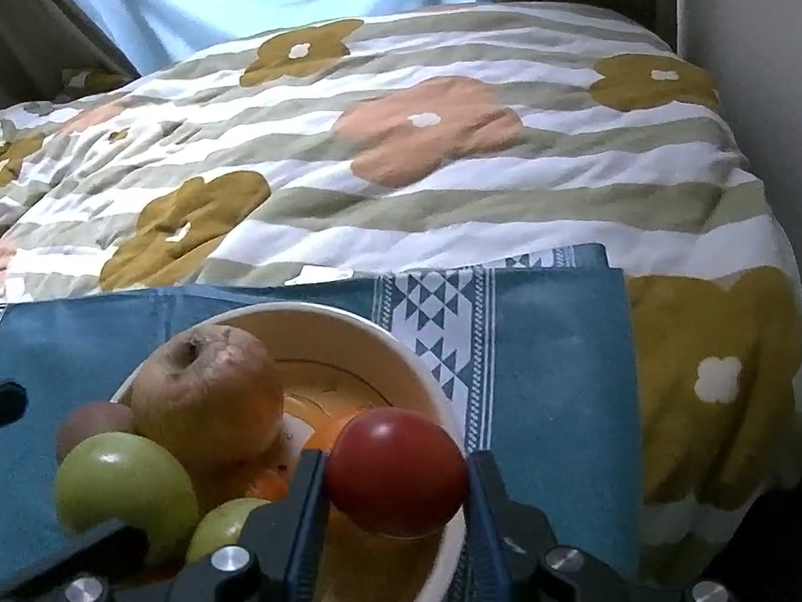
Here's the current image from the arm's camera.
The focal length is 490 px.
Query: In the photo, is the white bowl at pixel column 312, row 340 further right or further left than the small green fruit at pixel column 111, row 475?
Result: Right
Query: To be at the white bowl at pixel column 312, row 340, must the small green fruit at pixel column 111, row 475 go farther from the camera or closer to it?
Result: Farther
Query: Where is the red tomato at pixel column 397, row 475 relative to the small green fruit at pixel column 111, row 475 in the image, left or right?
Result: Right
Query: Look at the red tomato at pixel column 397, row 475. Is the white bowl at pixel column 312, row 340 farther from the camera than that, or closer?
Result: Farther
